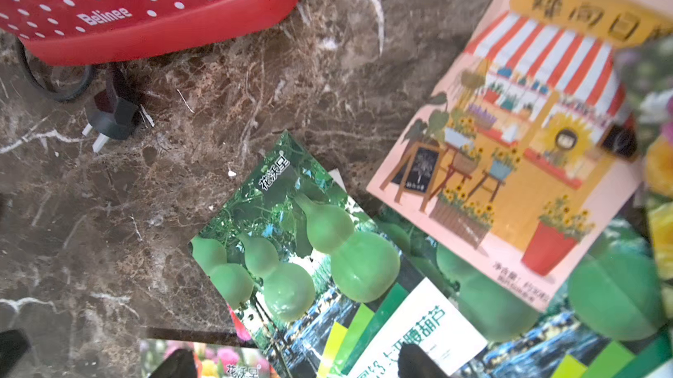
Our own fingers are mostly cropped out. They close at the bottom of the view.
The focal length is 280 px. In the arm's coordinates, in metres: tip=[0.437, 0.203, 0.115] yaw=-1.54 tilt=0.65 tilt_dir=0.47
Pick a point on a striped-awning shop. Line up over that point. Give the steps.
Striped-awning shop: pixel (563, 58)
Spot straight below the gripper: (340, 301)
Gap right in the image ≈ 0.127 m
Gap up in the image ≈ 0.132 m
Image right, in the arm's axes = (cos(yaw), sin(yaw)) = (cos(-1.54), sin(-1.54)) = (0.031, -1.000)
Image up, in the arm's axes = (-sin(yaw), cos(yaw)) = (1.000, 0.031)
Move = gap right × image right + gap up × image up = 0.127 × (0.031, -1.000) + 0.132 × (1.000, 0.031) = (0.136, -0.123) m
Goal = tip + move = (0.437, 0.203) + (0.136, -0.123) = (0.573, 0.080) m
Length of the move = √(0.136² + (-0.123)²) = 0.183 m
Lined up before the move (within 0.02 m)? 0.183 ≥ 0.02, so no
